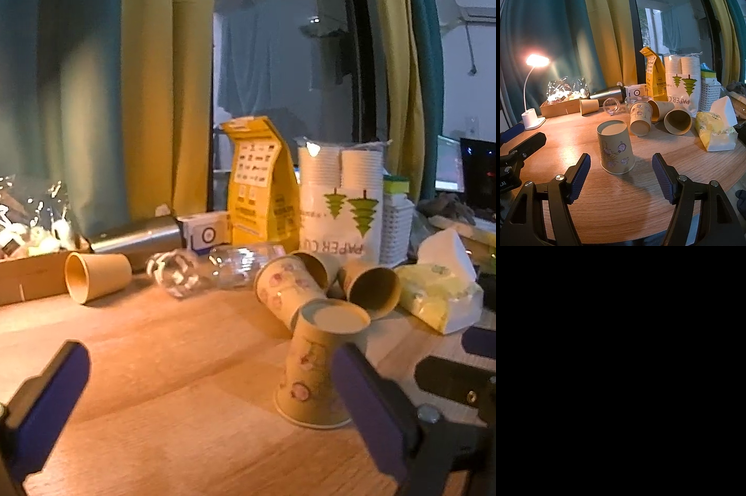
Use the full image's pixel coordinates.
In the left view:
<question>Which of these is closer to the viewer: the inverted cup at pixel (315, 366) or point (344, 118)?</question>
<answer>the inverted cup at pixel (315, 366)</answer>
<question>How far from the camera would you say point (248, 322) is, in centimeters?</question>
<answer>approx. 37.5 cm</answer>
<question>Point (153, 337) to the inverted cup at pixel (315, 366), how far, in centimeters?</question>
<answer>approx. 19.1 cm</answer>
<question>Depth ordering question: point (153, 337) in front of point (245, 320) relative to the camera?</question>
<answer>yep</answer>
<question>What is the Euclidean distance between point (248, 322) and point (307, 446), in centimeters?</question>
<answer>approx. 19.2 cm</answer>
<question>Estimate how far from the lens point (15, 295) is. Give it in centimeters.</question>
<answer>approx. 35.7 cm</answer>
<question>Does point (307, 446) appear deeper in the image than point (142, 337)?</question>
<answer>nope</answer>
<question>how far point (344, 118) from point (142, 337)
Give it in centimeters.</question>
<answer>approx. 131.9 cm</answer>
